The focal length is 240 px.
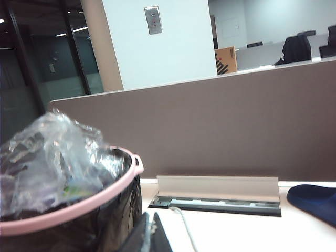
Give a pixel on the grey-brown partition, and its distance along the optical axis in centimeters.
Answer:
(220, 126), 70.7 centimeters

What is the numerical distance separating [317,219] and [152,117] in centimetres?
52.0

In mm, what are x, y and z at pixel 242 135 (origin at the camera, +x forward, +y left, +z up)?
(695, -207, -31)

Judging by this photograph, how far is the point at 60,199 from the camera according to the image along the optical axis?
318 mm

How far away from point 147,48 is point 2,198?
6.570 feet

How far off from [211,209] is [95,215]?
0.44 metres

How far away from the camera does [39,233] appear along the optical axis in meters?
0.29

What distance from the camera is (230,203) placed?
0.68m

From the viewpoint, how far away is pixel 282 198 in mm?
666

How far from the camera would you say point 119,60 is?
6.865 ft

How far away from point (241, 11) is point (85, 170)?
19.393ft

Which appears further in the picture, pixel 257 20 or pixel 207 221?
pixel 257 20

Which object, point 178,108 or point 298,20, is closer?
point 178,108

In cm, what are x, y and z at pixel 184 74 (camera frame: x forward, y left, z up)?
(234.9, -13.3, 49.6)

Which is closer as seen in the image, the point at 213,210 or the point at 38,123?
the point at 38,123

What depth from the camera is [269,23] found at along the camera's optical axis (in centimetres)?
515.8

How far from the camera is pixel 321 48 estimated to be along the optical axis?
2.84m

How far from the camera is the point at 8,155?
1.149ft
